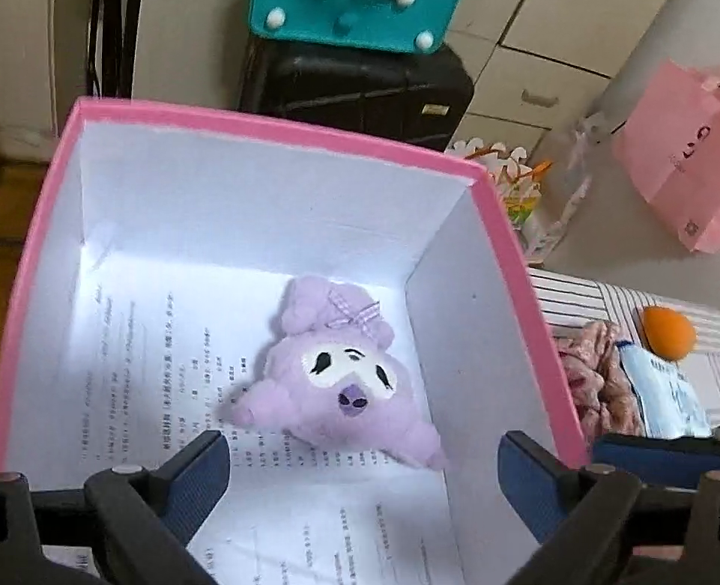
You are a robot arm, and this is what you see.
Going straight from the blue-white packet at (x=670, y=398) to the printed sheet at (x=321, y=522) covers 245 millimetres.
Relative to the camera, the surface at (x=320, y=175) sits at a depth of 273 millimetres.
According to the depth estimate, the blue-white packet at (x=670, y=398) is 332 millimetres from the camera.
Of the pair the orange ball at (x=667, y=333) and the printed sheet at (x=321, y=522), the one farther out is the orange ball.
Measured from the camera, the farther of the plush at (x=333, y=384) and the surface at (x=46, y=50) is the surface at (x=46, y=50).
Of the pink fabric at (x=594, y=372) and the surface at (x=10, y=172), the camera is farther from the surface at (x=10, y=172).
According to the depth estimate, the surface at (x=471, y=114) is 1204 millimetres from the camera.
